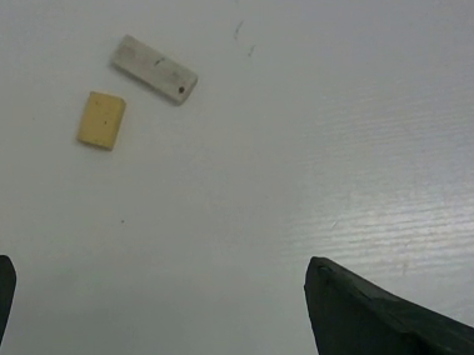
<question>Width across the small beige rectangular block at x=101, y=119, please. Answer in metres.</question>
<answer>about 0.024 m</answer>
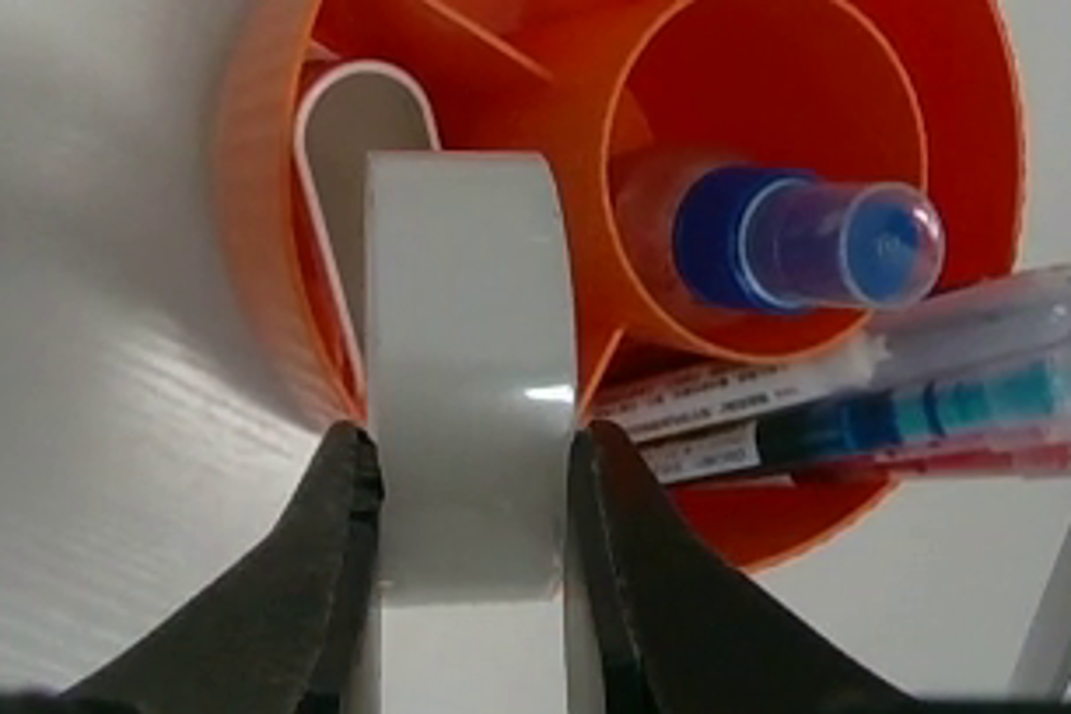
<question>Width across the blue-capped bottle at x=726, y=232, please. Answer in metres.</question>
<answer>about 0.021 m</answer>
